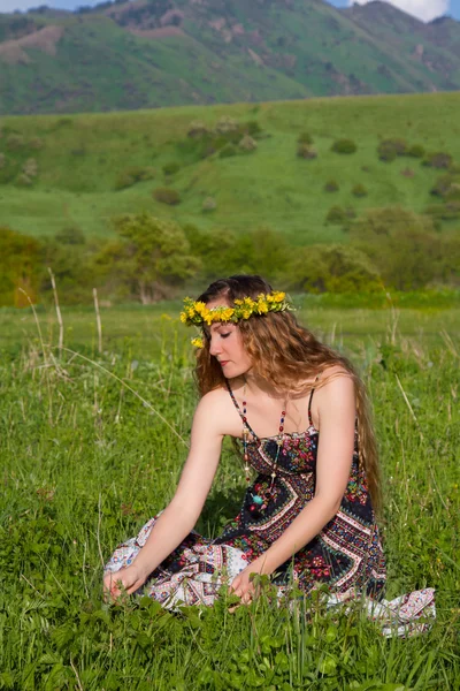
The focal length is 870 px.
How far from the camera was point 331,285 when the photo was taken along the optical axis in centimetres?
4706

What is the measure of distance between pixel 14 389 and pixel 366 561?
380 centimetres

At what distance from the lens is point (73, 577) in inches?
120

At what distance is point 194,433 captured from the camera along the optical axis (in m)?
3.18

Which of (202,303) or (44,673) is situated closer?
(44,673)

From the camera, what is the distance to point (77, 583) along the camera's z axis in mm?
3076

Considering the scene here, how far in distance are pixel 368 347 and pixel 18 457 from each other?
3.64m

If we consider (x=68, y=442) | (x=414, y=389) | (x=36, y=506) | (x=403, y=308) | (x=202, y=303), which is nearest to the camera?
(x=202, y=303)

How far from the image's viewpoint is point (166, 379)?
22.1ft

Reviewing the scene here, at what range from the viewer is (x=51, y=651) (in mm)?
2490

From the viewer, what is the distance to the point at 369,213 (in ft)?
238

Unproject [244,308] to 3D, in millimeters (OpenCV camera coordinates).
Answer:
(50, -129, 3018)

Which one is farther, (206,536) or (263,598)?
(206,536)

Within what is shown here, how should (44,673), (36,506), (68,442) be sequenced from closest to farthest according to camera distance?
(44,673) < (36,506) < (68,442)

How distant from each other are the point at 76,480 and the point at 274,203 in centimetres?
7570

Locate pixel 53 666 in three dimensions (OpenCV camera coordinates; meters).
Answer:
(-0.49, 0.88, 2.40)

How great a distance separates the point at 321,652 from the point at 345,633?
11cm

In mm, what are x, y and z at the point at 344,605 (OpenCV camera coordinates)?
(357, 810, 2721)

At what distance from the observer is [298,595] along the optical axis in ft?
8.68

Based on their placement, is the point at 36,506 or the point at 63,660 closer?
the point at 63,660

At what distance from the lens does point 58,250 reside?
5997cm

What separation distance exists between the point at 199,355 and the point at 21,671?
1.32 m

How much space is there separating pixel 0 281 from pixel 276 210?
3444 cm
